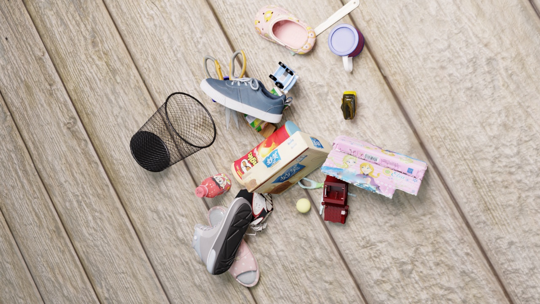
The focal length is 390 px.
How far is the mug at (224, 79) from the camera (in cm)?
111.0
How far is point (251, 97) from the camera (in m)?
0.945
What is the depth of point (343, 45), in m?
0.925
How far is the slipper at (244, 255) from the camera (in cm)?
120.3
